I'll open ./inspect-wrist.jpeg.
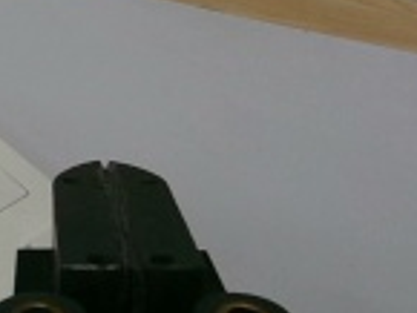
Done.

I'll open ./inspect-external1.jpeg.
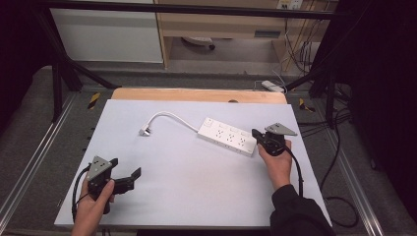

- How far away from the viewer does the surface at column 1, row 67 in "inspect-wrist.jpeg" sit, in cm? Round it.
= 26
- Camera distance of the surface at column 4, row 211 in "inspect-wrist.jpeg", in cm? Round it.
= 17
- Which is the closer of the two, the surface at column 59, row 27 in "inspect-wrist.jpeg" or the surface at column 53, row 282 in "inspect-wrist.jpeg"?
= surface at column 53, row 282 in "inspect-wrist.jpeg"
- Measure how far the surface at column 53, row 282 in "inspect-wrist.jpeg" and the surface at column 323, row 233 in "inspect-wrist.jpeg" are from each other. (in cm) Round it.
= 14
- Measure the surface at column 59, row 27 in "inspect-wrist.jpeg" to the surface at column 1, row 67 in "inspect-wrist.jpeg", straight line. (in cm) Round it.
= 4
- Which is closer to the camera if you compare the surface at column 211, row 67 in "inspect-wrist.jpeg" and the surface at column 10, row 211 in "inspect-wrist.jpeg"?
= surface at column 10, row 211 in "inspect-wrist.jpeg"
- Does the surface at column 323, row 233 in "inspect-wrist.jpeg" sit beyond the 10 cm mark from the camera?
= Yes.
